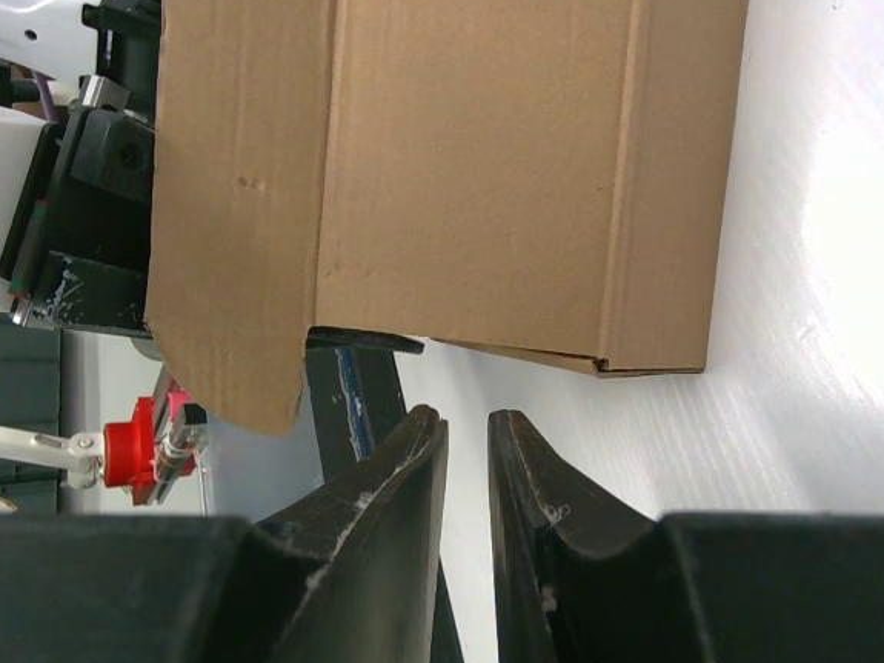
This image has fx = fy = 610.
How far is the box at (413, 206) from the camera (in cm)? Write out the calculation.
Actual size ≈ 17.6 cm
Endpoints: (152, 206), (721, 206)
Size in the image = 721 - 152 = 569 px
Distance from the camera = focal length × actual size / size in the image = 610 × 17.6 / 569 = 18.9 cm
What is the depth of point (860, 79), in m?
0.161
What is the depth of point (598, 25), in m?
0.165
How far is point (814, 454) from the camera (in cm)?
16.9
